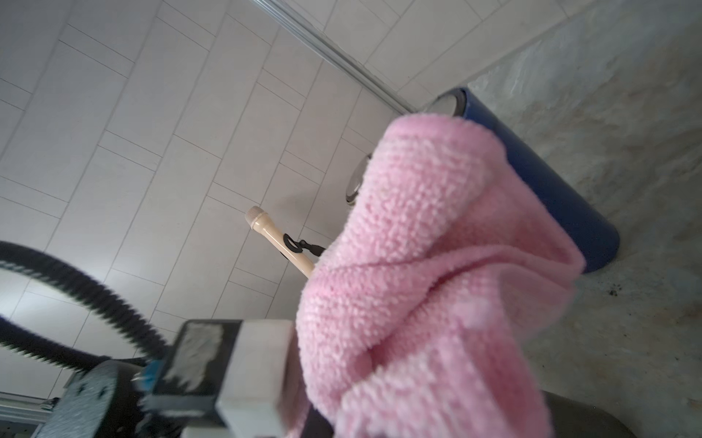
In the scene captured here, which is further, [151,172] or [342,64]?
[342,64]

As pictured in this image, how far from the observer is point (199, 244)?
65.2cm

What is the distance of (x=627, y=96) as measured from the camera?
287 millimetres

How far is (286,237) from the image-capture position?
577 mm

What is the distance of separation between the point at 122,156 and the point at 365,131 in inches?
25.12

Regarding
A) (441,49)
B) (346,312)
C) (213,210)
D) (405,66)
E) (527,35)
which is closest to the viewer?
(346,312)

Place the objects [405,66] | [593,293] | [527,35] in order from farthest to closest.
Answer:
[405,66] > [527,35] > [593,293]

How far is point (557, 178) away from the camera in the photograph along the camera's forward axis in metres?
0.208

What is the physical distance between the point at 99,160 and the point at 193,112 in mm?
233

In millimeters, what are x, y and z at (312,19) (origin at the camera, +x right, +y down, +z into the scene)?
(-67, -479, 591)

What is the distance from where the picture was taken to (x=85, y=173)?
56.7cm

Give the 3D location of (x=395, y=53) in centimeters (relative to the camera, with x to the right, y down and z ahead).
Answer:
(13.1, -39.2, 57.5)

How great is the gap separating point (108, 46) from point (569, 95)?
905 mm

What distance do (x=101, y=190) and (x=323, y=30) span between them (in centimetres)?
64.0

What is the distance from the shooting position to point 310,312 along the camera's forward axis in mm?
63

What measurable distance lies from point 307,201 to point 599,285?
2.037 feet

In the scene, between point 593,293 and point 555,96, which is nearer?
point 593,293

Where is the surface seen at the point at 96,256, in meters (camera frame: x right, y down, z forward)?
(-0.579, 0.052, 0.585)

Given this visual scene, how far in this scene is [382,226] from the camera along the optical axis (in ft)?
0.188

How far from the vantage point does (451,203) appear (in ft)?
0.177

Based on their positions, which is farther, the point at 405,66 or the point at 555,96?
the point at 405,66

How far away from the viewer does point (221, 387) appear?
3.14 inches

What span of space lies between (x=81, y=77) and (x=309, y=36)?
528 millimetres
